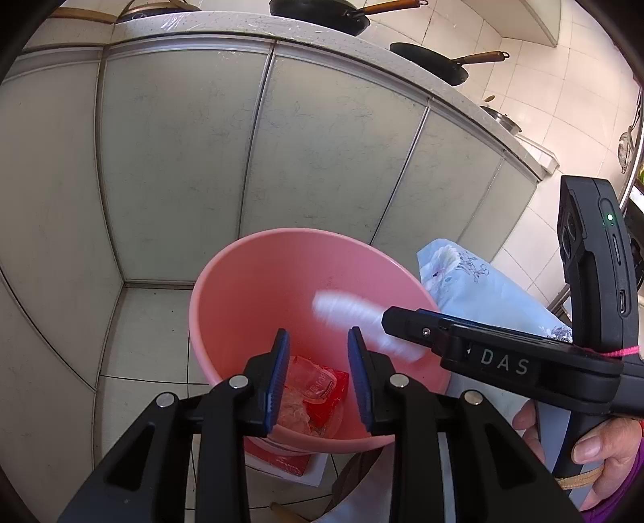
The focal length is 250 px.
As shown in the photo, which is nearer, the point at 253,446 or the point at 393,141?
the point at 253,446

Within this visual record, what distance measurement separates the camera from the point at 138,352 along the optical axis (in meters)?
0.51

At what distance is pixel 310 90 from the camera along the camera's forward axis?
1.355 ft

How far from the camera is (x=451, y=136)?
1.791 feet

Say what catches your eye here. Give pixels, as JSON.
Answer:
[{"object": "speckled stone countertop", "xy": [226, 24]}]

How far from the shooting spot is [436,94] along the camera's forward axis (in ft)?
1.45

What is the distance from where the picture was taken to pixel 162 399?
6.3 centimetres

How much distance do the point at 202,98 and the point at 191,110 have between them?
0.03m

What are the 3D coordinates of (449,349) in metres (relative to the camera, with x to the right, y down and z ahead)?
(0.052, 0.031, 0.088)

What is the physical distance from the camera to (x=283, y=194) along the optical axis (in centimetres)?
57.7

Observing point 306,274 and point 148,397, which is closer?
point 306,274

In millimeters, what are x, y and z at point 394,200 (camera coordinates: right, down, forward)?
(212, -208, 665)

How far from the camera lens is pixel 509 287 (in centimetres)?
32.4

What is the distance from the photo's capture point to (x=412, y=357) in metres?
0.22

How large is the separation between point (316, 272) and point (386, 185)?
439 mm

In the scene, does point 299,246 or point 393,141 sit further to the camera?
point 393,141

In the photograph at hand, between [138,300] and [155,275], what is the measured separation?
0.337ft

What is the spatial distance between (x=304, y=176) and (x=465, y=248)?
747 mm
